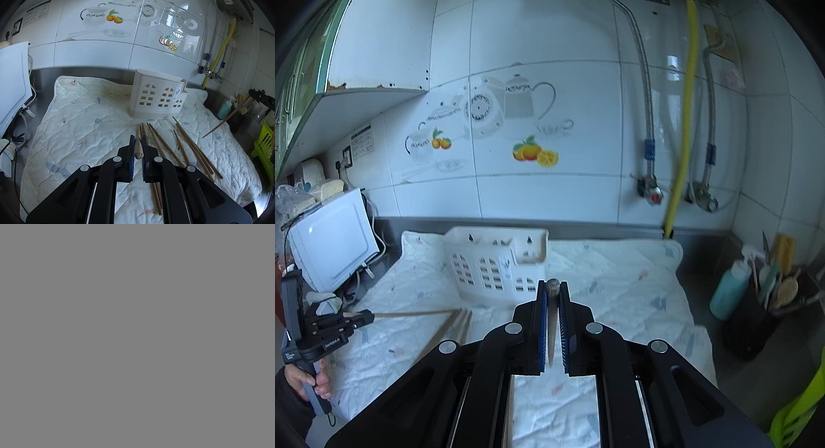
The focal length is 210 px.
What's the camera's distance to the surface at (434, 272)?
49.5 cm
How far would I have to move to get from the surface at (639, 179) to the surface at (497, 83) in a straight line?
37.3 cm
For this image, determine the depth of the surface at (497, 83).
36.5 cm
How far apart, point to point, are the surface at (434, 272) and the surface at (594, 224)?
42.3 cm
